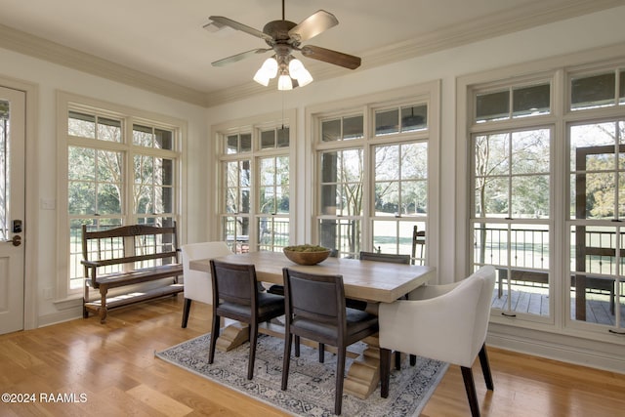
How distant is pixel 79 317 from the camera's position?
3.81 m

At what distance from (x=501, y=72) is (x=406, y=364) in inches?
102

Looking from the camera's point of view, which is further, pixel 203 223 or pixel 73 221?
pixel 203 223

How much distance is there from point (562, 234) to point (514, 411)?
1527mm

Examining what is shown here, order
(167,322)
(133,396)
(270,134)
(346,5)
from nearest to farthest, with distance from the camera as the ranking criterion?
(133,396), (346,5), (167,322), (270,134)

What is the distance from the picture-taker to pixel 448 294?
79.0 inches

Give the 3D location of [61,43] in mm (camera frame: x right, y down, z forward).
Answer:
(-2567, -1685, 3561)

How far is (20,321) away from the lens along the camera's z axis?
3396mm

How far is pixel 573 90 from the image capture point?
2.88 metres

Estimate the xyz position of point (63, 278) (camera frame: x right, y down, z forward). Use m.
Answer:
(-2.65, 0.75, 3.71)

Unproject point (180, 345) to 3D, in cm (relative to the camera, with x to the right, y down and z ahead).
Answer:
(-115, 119, 303)

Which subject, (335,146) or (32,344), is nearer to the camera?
(32,344)

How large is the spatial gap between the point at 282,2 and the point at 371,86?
1.37 metres

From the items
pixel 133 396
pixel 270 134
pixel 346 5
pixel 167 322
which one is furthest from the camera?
pixel 270 134

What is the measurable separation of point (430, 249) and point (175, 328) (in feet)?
8.66

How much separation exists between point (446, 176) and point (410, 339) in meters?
1.79

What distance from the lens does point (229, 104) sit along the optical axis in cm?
501

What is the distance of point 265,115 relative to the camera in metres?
4.59

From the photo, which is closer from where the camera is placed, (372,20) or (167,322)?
(372,20)

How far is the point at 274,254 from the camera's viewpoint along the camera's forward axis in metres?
3.45

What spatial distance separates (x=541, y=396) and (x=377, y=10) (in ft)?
10.2

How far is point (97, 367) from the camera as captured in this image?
2623 mm

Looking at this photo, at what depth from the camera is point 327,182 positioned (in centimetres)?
423
